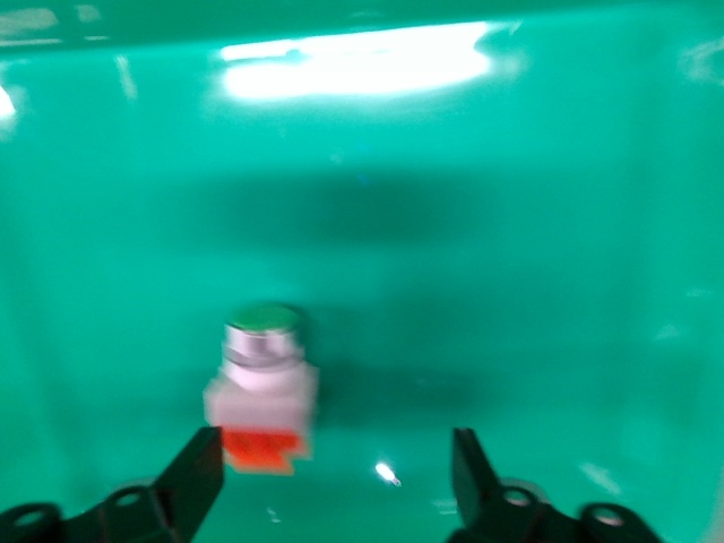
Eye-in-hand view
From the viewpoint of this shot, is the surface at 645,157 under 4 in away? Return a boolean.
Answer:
false
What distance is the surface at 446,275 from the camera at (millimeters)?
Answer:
Around 183 mm.
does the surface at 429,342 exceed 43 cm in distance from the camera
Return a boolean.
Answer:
false
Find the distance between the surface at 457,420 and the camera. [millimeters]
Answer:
205 mm or so.
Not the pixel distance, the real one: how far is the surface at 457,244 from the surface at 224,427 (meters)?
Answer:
About 0.115 m.
